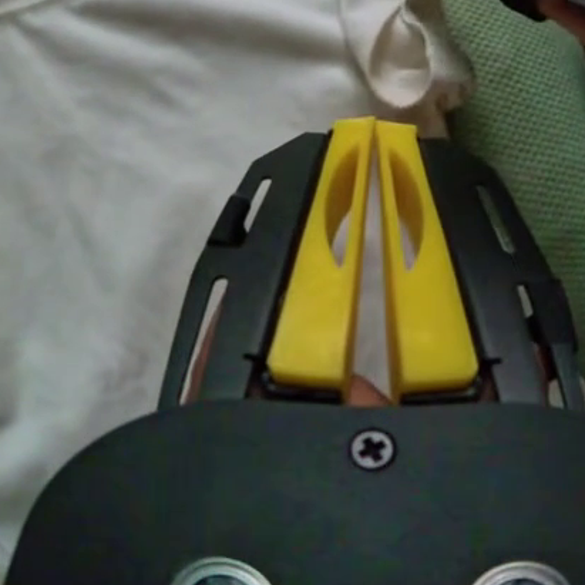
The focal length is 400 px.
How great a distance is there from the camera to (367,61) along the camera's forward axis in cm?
24.4

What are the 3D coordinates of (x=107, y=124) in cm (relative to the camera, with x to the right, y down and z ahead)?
(-12.0, -9.4, 22.6)

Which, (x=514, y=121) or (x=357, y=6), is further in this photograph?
(x=514, y=121)

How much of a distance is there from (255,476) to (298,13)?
0.940 feet

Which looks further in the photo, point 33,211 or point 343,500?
point 33,211

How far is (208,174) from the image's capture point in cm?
24.2

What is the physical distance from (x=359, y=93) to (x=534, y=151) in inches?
6.66

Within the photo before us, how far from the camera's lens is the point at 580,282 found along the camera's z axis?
0.301 metres

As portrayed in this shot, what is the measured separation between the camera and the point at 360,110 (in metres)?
0.251

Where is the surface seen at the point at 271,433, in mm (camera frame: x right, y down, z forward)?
(-4, 21, 61)

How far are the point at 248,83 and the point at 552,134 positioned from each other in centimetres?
27.3

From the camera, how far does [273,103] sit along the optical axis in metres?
0.246

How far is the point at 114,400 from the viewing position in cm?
23.4

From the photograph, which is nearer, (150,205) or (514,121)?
(150,205)

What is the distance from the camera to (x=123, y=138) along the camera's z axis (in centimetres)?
23.0

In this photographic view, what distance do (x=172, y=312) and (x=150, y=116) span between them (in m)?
0.120

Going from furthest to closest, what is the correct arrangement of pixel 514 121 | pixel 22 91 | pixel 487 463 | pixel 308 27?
pixel 514 121, pixel 308 27, pixel 22 91, pixel 487 463

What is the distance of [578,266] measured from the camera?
0.301m

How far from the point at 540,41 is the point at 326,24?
0.233 m

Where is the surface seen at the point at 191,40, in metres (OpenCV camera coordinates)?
(-0.075, -0.159, 0.230)

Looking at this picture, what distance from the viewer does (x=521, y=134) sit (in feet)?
0.935

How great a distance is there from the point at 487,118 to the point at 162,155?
0.252 meters

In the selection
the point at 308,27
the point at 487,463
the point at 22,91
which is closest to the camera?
the point at 487,463
